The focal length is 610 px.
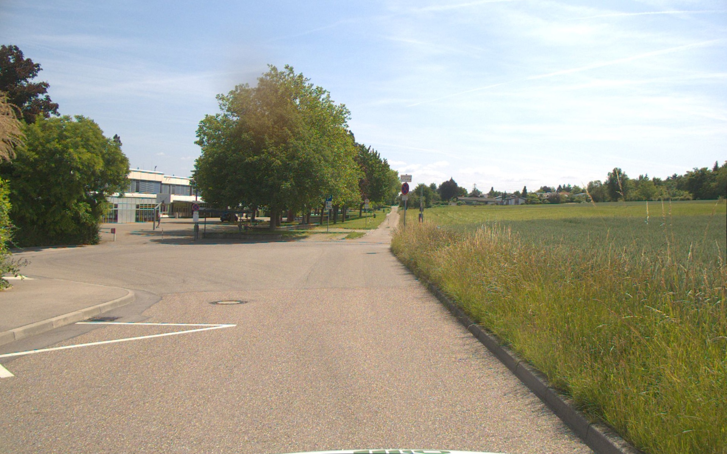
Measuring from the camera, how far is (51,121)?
44.2 meters

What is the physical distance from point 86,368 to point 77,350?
796mm

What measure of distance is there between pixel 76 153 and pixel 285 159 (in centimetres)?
1534

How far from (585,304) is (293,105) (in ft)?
192

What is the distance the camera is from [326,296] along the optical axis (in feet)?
43.1

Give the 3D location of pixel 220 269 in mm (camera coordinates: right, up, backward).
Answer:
(-5379, -1580, -22154)

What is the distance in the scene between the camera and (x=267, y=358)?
6965 mm

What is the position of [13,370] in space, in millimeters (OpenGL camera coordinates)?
(-3588, -1414, -6153)

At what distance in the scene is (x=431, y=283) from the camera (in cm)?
1455

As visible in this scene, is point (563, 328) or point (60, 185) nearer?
point (563, 328)

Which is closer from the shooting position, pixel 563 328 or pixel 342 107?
pixel 563 328

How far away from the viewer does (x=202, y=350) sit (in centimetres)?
733

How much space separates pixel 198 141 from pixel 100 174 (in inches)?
763

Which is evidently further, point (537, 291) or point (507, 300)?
point (507, 300)

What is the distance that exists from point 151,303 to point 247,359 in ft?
20.1

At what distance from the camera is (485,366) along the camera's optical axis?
6.72 m

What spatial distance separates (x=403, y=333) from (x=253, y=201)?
4251 cm

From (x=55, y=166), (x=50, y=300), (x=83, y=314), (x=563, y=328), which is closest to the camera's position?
(x=563, y=328)

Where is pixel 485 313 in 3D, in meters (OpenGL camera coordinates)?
(1.68, -1.24, -8.80)

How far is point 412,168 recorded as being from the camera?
30065 mm

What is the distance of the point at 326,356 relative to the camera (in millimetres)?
7196

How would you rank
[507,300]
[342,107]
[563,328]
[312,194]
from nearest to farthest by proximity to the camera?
[563,328], [507,300], [312,194], [342,107]

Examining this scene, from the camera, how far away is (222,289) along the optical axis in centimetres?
1540
